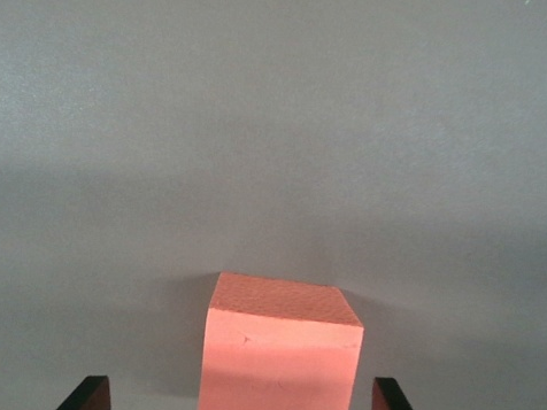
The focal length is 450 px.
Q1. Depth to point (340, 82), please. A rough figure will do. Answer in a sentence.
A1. Point (340, 82) sits about 8 inches away.

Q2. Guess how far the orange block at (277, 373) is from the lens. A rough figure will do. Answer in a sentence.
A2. The camera is 6 inches from the orange block at (277, 373).

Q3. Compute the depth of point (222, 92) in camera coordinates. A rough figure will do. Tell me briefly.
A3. 8 inches from the camera.

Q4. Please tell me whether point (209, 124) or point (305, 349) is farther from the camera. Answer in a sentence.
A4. Point (209, 124), it's more distant.

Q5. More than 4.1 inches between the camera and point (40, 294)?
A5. yep

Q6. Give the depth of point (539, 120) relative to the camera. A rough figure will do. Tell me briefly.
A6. Depth: 9 inches.

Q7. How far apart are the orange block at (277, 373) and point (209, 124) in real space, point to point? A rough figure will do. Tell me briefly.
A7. Around 5 inches.

